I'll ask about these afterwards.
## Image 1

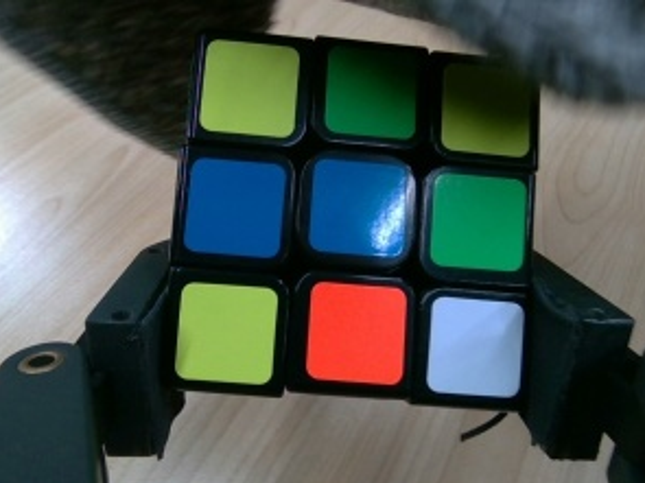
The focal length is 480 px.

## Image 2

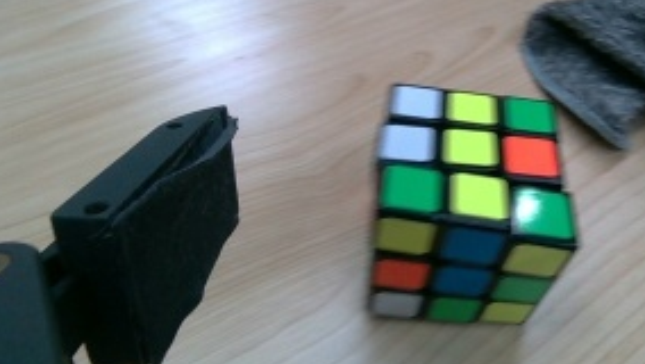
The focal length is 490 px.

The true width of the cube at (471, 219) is 5.3 cm.
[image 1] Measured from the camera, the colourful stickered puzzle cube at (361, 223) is 8.4 cm away.
